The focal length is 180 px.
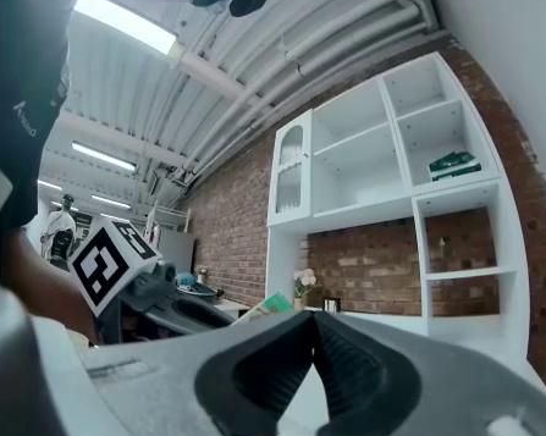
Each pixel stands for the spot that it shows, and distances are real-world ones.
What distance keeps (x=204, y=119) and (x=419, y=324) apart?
321.7cm

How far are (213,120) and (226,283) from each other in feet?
7.402

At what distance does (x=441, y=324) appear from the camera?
457 millimetres

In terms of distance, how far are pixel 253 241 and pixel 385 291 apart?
1217 millimetres

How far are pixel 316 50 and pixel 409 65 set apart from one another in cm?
95.1

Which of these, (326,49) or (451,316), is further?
(326,49)

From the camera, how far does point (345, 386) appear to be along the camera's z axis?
2.64 inches

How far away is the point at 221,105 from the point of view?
90.60 inches

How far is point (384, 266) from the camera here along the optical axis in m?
0.779

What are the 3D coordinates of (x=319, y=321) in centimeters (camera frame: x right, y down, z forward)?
(2.4, 5.9, 9.4)

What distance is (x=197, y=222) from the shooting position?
3.159 m

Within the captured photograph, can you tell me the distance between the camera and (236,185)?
2.309 metres

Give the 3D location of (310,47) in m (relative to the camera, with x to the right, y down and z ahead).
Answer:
(0.221, -1.324, 1.099)

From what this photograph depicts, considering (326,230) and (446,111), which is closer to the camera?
(446,111)

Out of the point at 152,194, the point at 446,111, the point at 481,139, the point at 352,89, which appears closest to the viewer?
the point at 481,139

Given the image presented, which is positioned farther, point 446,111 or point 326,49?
point 326,49

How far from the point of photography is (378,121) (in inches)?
35.36

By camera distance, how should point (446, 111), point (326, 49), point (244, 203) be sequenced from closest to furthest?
point (446, 111) → point (326, 49) → point (244, 203)

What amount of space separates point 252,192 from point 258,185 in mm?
111

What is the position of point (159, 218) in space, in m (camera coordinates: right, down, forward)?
(-2.230, 0.005, 3.495)

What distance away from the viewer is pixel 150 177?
439.9cm

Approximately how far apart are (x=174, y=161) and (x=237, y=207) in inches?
92.13

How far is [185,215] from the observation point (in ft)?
11.760
